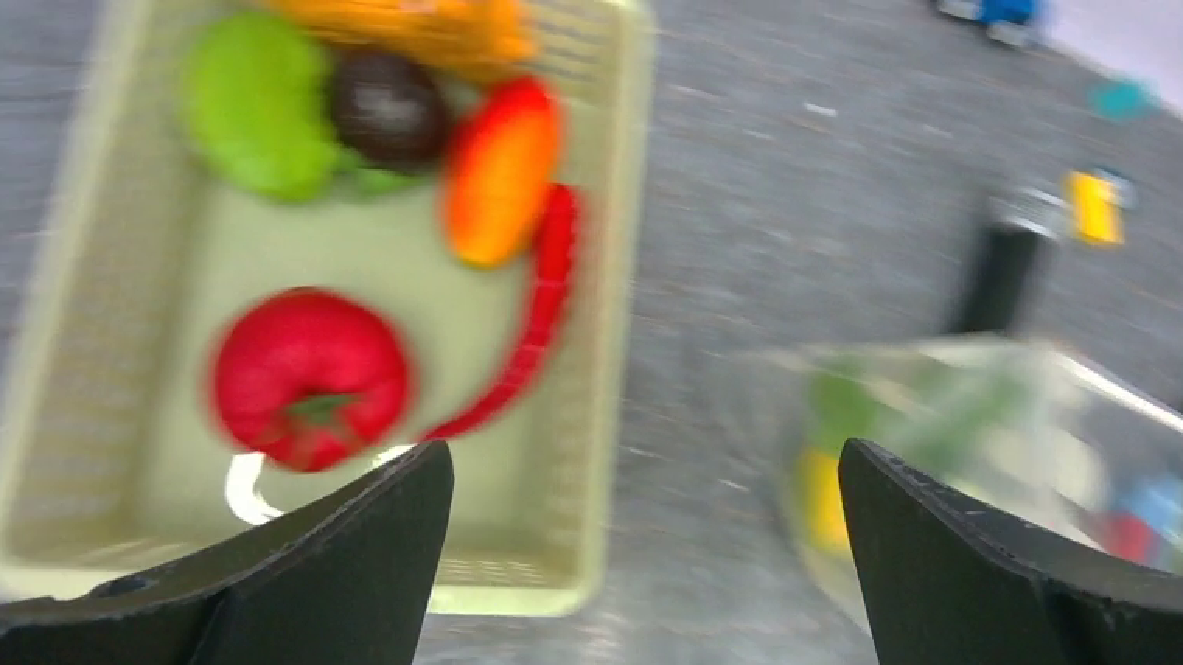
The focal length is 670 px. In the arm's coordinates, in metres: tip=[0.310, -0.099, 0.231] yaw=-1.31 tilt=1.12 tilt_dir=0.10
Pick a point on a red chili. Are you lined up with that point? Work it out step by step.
Red chili: at (558, 226)
Spot straight below the gripper: (515, 492)
Offset right in the image ≈ 0.012 m
Offset up in the image ≈ 0.135 m
Image right, in the arm's axes = (cos(yaw), sin(yaw)) = (cos(-1.31), sin(-1.31)) = (0.258, -0.966)
Image up, in the arm's axes = (-sin(yaw), cos(yaw)) = (0.966, 0.258)
Move = offset right × image right + offset up × image up = 0.012 × (0.258, -0.966) + 0.135 × (0.966, 0.258) = (0.134, 0.023) m
Target = tip + move = (0.310, -0.099) + (0.134, 0.023) = (0.444, -0.076) m
Distance to move = √(0.134² + 0.023²) = 0.136 m
Lined up (within 0.02 m)? 0.136 ≥ 0.02, so no
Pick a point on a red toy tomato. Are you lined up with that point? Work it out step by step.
Red toy tomato: at (311, 364)
Spot straight below the gripper: (515, 492)
Offset right in the image ≈ -0.095 m
Offset up in the image ≈ 0.051 m
Image right, in the arm's axes = (cos(yaw), sin(yaw)) = (cos(-1.31), sin(-1.31)) = (0.258, -0.966)
Image up, in the arm's axes = (-sin(yaw), cos(yaw)) = (0.966, 0.258)
Move = offset right × image right + offset up × image up = -0.095 × (0.258, -0.966) + 0.051 × (0.966, 0.258) = (0.025, 0.105) m
Target = tip + move = (0.310, -0.099) + (0.025, 0.105) = (0.335, 0.006) m
Distance to move = √(0.025² + 0.105²) = 0.108 m
Lined up (within 0.02 m)? 0.108 ≥ 0.02, so no
